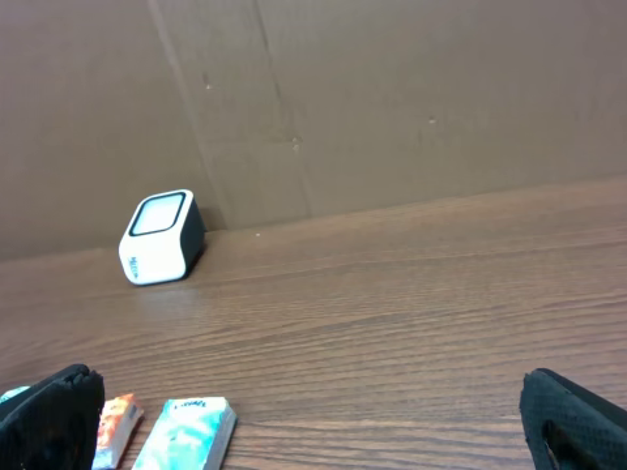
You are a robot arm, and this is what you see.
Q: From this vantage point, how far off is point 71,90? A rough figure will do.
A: 25 inches
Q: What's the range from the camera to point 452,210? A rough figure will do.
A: 22 inches
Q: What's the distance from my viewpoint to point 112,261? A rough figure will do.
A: 27 inches
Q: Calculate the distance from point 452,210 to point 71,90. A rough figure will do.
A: 23 inches
